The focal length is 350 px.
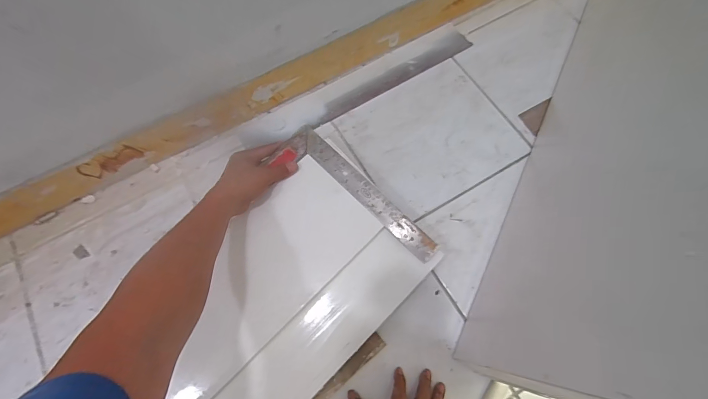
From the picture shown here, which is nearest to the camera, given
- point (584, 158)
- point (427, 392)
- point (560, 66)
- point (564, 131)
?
point (427, 392)

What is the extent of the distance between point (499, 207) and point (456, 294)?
0.565 feet

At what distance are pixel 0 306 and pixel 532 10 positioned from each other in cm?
115.3

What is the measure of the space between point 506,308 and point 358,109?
44.2cm

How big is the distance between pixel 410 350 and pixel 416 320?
0.04 meters

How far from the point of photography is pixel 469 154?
2.152 feet

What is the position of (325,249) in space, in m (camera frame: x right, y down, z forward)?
(-0.044, 0.077, 0.536)

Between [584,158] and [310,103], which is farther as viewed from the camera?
[310,103]

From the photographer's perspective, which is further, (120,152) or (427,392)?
(120,152)

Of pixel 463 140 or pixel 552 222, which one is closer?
pixel 552 222

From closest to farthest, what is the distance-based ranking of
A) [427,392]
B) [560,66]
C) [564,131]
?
[427,392] → [564,131] → [560,66]

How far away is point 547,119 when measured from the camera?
26.07 inches

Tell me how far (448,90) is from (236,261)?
51.1 centimetres

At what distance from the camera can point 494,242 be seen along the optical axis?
593 millimetres

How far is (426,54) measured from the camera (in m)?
0.74

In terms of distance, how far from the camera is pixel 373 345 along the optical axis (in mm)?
529

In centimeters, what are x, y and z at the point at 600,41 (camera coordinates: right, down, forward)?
(49.6, -31.8, 70.4)

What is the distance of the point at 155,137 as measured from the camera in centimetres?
59.2

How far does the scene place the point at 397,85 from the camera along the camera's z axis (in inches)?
28.11

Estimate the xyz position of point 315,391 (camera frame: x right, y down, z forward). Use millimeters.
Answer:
(-53, 269, 489)

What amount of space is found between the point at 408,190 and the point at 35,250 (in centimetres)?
64.4

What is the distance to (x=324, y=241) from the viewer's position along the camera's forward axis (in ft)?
1.77

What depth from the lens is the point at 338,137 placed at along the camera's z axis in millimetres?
671
